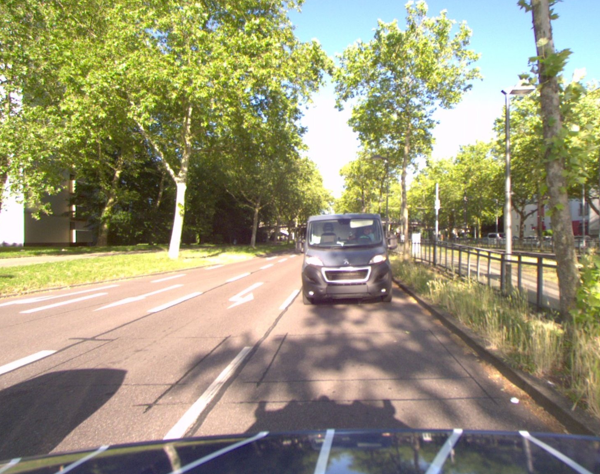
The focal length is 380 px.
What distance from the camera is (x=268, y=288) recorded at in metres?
13.1

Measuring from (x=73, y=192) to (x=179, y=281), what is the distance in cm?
2728

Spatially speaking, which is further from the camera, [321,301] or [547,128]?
[321,301]

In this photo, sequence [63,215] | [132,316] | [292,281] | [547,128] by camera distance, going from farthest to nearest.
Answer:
1. [63,215]
2. [292,281]
3. [132,316]
4. [547,128]

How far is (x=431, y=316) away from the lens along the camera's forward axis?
6905 millimetres

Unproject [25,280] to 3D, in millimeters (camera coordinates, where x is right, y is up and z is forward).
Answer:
(-9478, -1496, 13907)

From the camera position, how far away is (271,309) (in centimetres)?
915

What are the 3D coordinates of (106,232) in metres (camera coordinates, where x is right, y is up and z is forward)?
(-16.18, 0.41, 33.22)

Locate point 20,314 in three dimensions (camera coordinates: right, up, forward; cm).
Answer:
(-673, -188, 972)

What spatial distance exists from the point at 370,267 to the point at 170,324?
441 centimetres

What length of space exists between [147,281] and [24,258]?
9.36 m

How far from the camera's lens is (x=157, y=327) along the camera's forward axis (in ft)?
25.8

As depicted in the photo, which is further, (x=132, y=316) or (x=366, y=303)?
(x=132, y=316)

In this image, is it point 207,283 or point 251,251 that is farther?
point 251,251

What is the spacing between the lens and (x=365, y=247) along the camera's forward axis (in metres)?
8.69

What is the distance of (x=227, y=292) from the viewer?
488 inches

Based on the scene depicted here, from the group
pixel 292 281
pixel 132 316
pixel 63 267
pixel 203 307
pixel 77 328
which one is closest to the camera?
pixel 77 328

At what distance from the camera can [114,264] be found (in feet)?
63.3

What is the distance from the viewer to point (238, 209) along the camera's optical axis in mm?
64804

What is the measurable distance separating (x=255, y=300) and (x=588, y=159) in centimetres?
833

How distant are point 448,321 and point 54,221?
147 ft

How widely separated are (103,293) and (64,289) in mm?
1585

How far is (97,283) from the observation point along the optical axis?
15.0 metres
